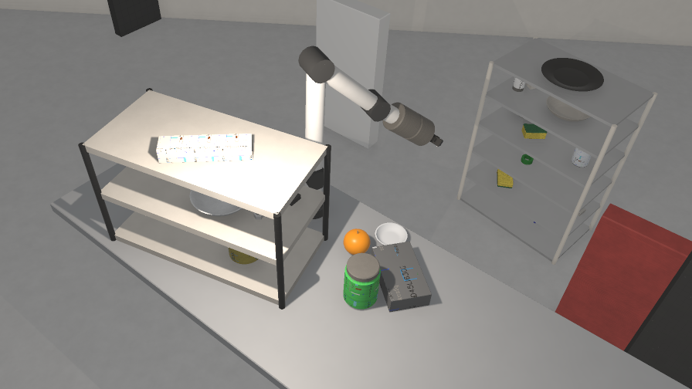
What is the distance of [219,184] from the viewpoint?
1.19 metres

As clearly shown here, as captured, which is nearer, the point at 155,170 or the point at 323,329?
the point at 155,170

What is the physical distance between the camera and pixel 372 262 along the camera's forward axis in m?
1.30

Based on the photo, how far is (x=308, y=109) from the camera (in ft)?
4.35

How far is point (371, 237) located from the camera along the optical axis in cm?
150.6

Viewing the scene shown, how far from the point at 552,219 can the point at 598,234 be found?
0.54 metres

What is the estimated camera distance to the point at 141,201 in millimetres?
1343

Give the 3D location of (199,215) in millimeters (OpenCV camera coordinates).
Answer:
(-322, 47, 1318)

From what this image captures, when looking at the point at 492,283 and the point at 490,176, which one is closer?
the point at 492,283

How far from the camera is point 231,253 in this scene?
138.8cm

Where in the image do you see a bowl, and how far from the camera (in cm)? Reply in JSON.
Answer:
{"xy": [391, 234], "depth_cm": 151.1}

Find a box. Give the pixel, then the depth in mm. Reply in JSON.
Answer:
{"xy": [401, 277], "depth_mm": 1365}

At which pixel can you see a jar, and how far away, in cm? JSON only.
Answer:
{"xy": [361, 281], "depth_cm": 127.6}

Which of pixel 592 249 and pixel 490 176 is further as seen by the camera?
pixel 490 176

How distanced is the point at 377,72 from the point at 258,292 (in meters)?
1.73

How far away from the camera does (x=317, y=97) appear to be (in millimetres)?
1298

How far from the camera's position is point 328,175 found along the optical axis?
4.397 feet

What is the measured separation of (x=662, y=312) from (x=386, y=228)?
82.3 cm

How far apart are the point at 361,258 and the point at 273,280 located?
0.22 meters

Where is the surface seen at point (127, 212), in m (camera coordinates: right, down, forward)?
(-0.556, 0.046, 1.530)
